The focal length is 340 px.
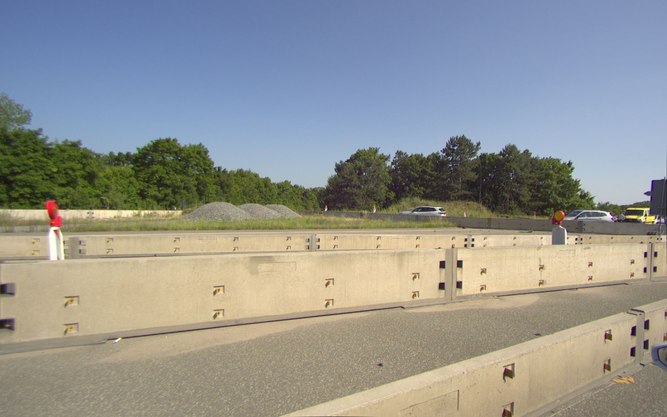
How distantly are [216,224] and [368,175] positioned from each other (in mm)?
36727

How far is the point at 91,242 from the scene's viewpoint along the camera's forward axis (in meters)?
10.3

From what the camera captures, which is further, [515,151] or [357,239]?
[515,151]

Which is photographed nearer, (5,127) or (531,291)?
(531,291)

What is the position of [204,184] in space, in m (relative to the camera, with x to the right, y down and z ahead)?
(-22.00, -4.37, 57.34)

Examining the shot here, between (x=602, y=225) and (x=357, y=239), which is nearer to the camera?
(x=357, y=239)

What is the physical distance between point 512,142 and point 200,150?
46720 millimetres

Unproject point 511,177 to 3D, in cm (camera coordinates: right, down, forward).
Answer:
(2505, -458, 4878)

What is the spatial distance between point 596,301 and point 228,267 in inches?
242

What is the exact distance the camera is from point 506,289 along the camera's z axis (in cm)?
634

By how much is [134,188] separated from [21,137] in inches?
559

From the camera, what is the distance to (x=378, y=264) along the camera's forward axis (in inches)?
205

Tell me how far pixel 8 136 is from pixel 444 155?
168ft

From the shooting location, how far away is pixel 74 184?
37.9 m

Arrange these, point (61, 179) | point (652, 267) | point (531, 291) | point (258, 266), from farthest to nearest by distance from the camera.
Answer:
point (61, 179) → point (652, 267) → point (531, 291) → point (258, 266)

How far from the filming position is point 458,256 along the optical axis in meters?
5.86

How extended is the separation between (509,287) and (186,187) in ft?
170

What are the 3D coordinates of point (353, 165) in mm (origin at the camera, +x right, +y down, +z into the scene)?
(2993, -7337, 57101)

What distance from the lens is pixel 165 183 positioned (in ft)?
161

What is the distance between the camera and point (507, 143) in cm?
5041

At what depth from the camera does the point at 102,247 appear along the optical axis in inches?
330

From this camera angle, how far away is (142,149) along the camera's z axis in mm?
50983

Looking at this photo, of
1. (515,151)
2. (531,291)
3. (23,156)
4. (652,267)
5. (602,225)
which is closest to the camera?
(531,291)
